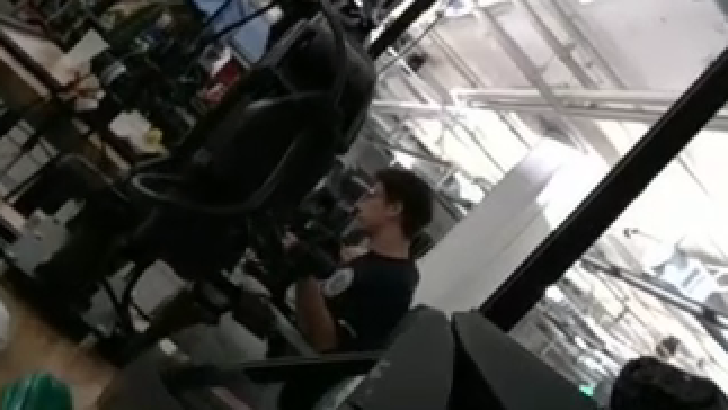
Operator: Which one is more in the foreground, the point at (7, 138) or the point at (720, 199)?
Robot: The point at (7, 138).
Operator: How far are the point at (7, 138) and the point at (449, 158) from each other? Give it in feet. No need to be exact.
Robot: About 13ft.
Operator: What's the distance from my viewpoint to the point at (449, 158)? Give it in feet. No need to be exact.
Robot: About 18ft.
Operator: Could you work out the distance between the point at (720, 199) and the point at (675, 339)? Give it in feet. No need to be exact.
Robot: About 4ft.
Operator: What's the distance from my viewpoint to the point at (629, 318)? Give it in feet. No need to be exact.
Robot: About 16ft.
